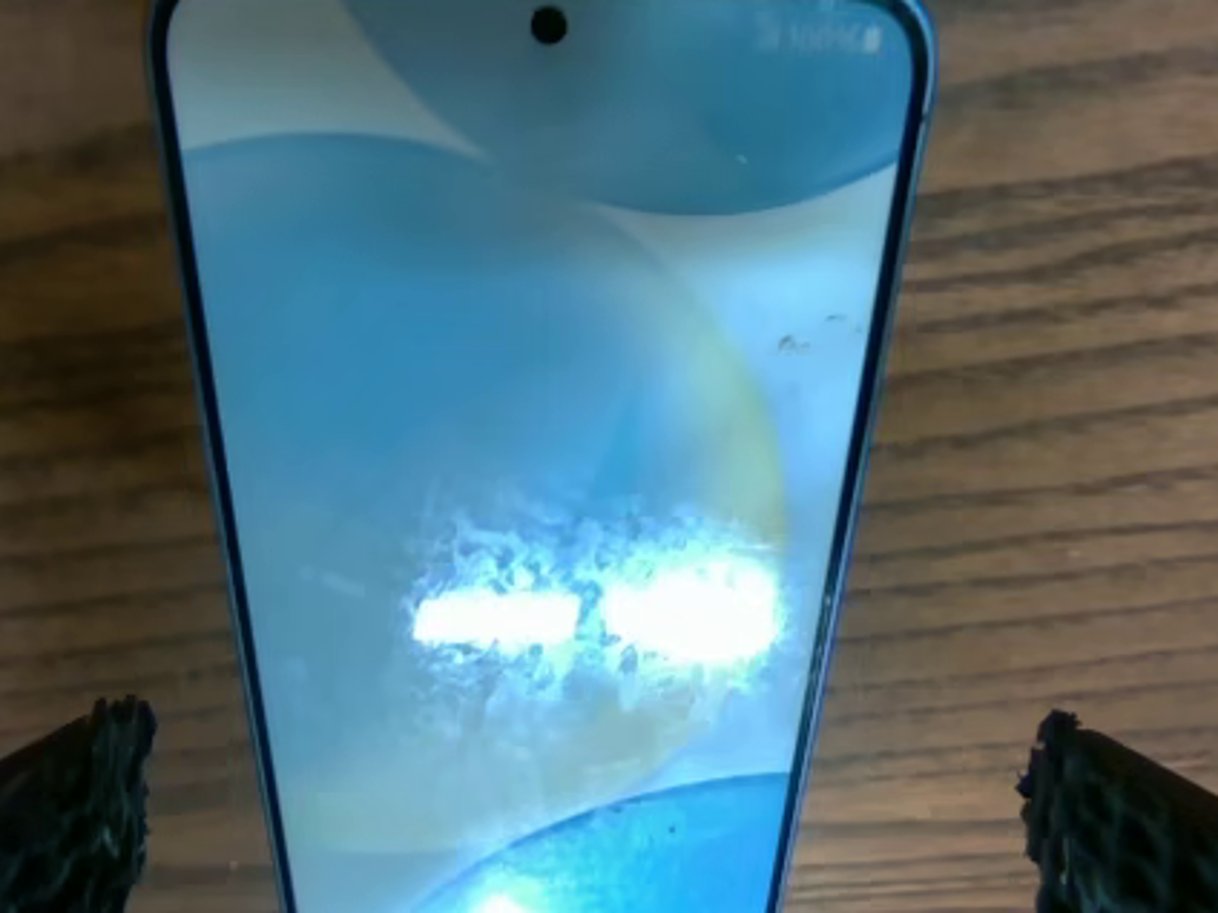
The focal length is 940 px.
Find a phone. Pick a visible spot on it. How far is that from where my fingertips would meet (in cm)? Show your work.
Where the fingertips would meet: at (588, 768), depth ≈ 9.5 cm
Phone: at (541, 176), depth ≈ 9.0 cm
Ahead = object depth - fingertip depth = 9.0 - 9.5 = -0.5 cm
Right of the fingertips ≈ -0.4 cm
Down from the fingertips ≈ -5.9 cm
Distance = √(ahead² + right² + down²) = √((-0.5)² + (-0.4)² + (-5.9)²) = 5.9 cm
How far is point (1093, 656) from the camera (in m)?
0.14
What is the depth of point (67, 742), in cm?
8.5
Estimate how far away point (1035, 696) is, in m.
0.14
